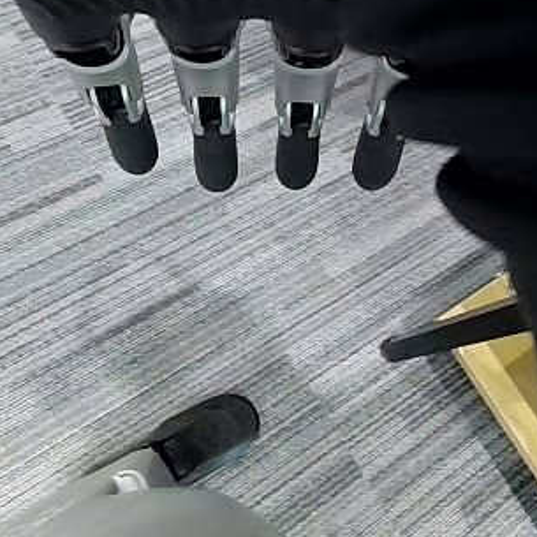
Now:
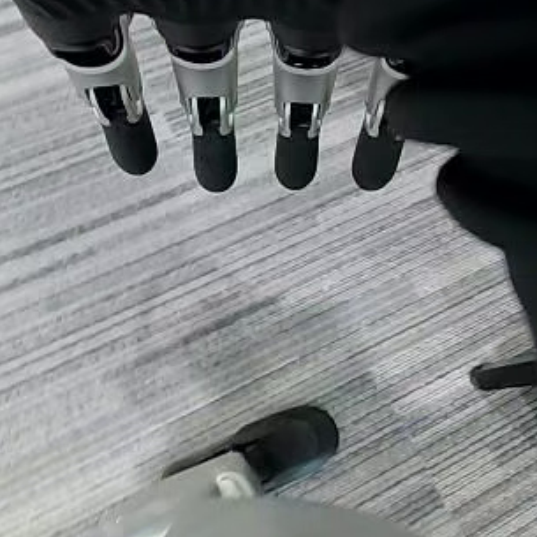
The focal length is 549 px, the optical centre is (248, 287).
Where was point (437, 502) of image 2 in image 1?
[356, 473]
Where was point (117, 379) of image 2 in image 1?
[27, 386]
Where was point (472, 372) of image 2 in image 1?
[382, 345]
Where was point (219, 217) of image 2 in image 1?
[126, 211]
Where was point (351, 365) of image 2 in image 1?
[268, 349]
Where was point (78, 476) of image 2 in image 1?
out of view
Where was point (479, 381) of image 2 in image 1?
[389, 353]
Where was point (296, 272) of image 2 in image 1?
[209, 261]
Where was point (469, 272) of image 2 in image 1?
[375, 250]
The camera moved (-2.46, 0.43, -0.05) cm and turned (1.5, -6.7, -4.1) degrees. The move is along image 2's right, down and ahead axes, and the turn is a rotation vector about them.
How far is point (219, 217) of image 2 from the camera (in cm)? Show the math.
Same point in image 1: (126, 211)
Lens distortion: small
With the camera's turn undone = (126, 211) rotated by (-1.5, 6.7, 4.1) degrees = (197, 221)
Disparity in x = 197 - 219 = -22 px
Pixels from centre = 197 - 248 = -51 px
Depth = (focal length · move right - pixels from centre · move ahead) / disparity = (549 · (-2.46) - (-51) · (-0.05)) / (-22) = (-1350.54 - 2.55) / (-22) = -1353.09 / (-22) = 61.5 cm
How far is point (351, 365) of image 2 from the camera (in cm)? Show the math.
Same point in image 1: (268, 349)
Lens distortion: small
With the camera's turn undone = (268, 349) rotated by (-1.5, 6.7, 4.1) degrees = (328, 368)
Disparity in x = 328 - 351 = -23 px
Pixels from centre = 328 - 248 = 80 px
Depth = (focal length · move right - pixels from centre · move ahead) / disparity = (549 · (-2.46) - 80 · (-0.05)) / (-23) = (-1350.54 - (-4)) / (-23) = -1346.54 / (-23) = 58.5 cm
